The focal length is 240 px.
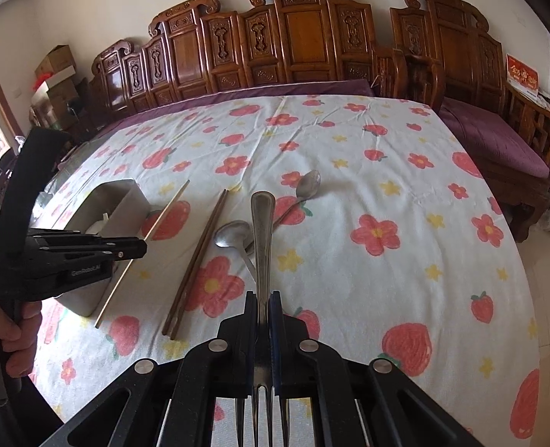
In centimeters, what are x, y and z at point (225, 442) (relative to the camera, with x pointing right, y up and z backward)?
(-3.6, -17.0, -12.2)

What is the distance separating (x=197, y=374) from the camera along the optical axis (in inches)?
2.34

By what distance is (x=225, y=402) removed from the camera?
0.148 m

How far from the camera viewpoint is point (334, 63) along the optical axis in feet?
3.188

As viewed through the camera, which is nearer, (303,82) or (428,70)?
(428,70)

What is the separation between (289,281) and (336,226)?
0.084 metres

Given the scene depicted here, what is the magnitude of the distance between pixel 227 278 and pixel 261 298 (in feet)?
0.397

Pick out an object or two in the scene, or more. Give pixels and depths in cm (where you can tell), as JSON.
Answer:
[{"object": "purple-cushioned bench", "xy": [490, 135]}, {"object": "flowered cloth", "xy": [398, 197], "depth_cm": 27.3}, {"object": "steel tray", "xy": [124, 197]}, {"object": "steel fork", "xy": [262, 228], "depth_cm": 14.7}]

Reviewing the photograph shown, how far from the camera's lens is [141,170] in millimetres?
436

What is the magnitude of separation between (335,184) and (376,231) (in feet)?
0.302

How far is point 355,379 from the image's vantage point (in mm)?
64

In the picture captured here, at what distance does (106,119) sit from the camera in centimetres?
147.0

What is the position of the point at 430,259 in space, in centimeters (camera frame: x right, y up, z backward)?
(16.4, -3.4, -20.7)

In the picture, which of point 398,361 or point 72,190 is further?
point 72,190

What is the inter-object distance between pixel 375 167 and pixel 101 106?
6.954 ft

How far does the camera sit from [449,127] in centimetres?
56.6

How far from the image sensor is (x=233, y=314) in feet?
0.667

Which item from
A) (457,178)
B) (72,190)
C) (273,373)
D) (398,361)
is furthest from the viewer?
(72,190)
